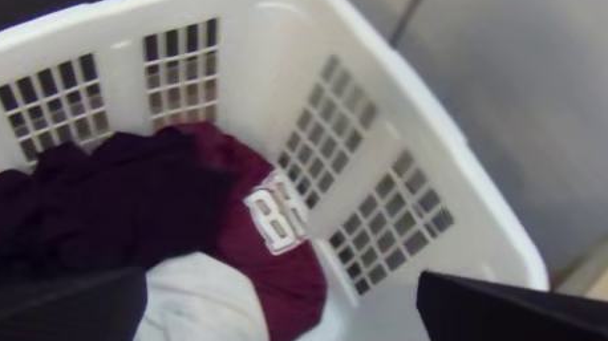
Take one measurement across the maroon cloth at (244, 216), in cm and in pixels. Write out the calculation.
True size: about 26.9 cm
Opposite edges: (198, 124), (303, 334)
Size in pixels = sqrt((303 - 198)^2 + (334 - 124)^2) = 235 px
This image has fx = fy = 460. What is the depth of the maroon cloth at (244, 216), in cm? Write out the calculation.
Distance from the camera = focal length * true size / size in pixels = 460 * 26.9 / 235 = 52.7 cm
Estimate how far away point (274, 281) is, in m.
0.515
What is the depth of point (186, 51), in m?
0.450
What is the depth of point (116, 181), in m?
0.440
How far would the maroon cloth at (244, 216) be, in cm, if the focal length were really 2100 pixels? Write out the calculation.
Distance from the camera = focal length * true size / size in pixels = 2100 * 26.9 / 235 = 240.4 cm
